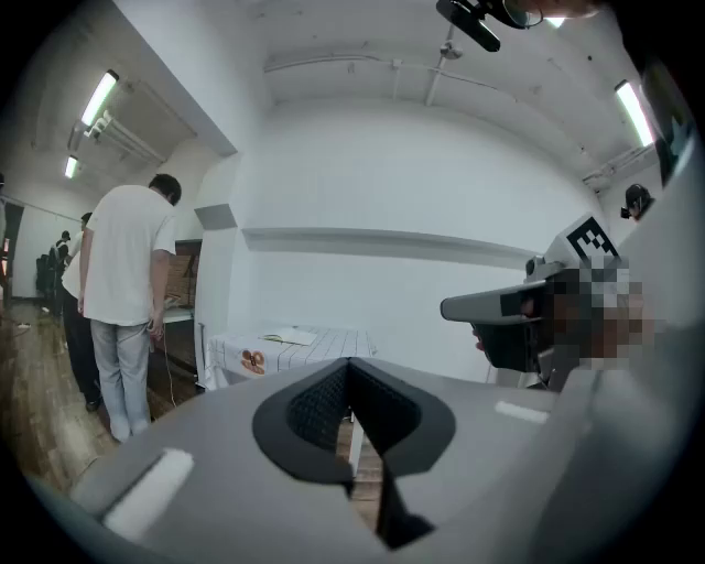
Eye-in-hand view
Length of the straight line joining the spot at pixel (424, 205) and the notebook at (290, 337)?
A) 105.3 inches
B) 73.0 inches
C) 50.5 inches
D) 152.0 inches
Answer: C
I'm trying to tell which is farther from the camera, the spot at pixel (386, 284) or the notebook at (290, 337).
A) the notebook at (290, 337)
B) the spot at pixel (386, 284)
Answer: B
Tell me how far into the scene the spot at pixel (424, 205) sits, measured from the camera.
A) 44.7 inches
B) 66.3 inches
Answer: A
How far back from the lens is the spot at pixel (357, 329)?
A) 49.0 inches
B) 98.5 inches
C) 24.3 inches
Answer: A
how far between the spot at pixel (357, 329) and the spot at pixel (302, 182)
A) 49.0 inches
B) 23.6 inches
C) 11.4 inches
D) 101.7 inches
Answer: A
